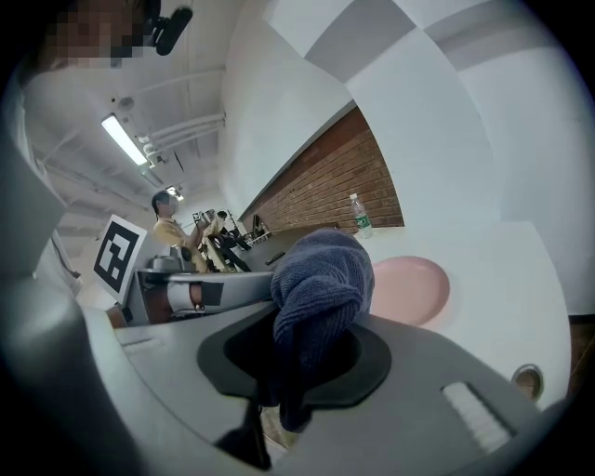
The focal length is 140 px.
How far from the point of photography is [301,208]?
5.182 ft

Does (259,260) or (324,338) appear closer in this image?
(324,338)

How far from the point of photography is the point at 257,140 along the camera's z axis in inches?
54.06

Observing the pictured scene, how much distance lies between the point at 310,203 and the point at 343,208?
42.1 cm

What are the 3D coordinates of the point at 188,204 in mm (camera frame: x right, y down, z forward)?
(-3837, -981, 4159)

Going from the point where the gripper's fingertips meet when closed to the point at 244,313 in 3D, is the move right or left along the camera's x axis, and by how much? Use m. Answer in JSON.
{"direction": "left", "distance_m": 0.026}

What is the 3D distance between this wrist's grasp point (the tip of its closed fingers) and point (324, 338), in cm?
4.7

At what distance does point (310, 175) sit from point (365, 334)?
4.249 feet

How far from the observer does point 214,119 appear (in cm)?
167.1

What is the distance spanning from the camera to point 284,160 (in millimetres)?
1201

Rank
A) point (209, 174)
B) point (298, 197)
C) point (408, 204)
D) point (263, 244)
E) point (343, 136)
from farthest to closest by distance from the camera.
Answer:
point (209, 174) → point (263, 244) → point (298, 197) → point (343, 136) → point (408, 204)

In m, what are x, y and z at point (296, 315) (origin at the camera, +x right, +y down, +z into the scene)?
(0.000, 0.043, 0.066)

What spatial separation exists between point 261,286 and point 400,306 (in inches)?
13.03

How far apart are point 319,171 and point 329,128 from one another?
0.356 meters

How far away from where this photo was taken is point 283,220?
7.005 ft

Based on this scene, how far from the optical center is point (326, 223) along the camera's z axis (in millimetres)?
1335

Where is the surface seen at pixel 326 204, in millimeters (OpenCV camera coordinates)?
(269, -251, 1230)

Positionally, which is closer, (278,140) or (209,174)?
(278,140)

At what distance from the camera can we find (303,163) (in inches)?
47.54

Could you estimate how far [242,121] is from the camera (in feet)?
4.687

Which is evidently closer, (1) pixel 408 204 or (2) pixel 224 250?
(1) pixel 408 204

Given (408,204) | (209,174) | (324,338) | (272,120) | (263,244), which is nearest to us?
(324,338)

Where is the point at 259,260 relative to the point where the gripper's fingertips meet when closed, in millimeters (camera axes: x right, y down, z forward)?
(-312, 196, 1058)

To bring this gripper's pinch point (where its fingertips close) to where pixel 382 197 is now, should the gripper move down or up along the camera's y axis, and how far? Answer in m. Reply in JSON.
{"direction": "up", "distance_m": 0.271}

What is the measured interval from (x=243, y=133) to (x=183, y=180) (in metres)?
3.133

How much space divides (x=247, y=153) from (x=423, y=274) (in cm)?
212.1

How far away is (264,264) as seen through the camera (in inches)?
40.35
